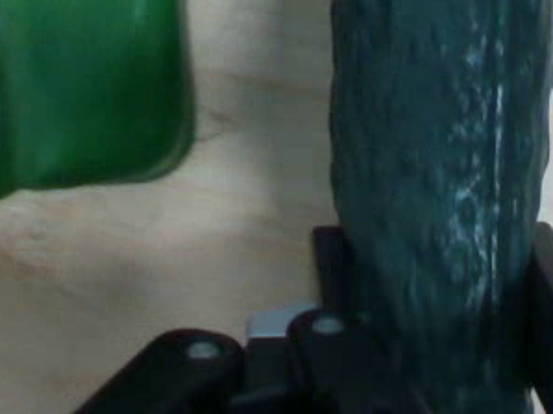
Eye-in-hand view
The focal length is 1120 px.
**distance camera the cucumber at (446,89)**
Roughly 17.0cm

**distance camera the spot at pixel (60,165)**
Roughly 17.6cm

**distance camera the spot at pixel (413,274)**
Roughly 17.4cm

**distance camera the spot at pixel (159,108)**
Roughly 17.7cm

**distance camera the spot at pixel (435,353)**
Roughly 17.5cm

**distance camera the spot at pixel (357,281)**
Roughly 18.0cm

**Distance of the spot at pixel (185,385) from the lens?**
Roughly 13.7cm

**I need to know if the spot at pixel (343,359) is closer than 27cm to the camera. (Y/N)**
Y

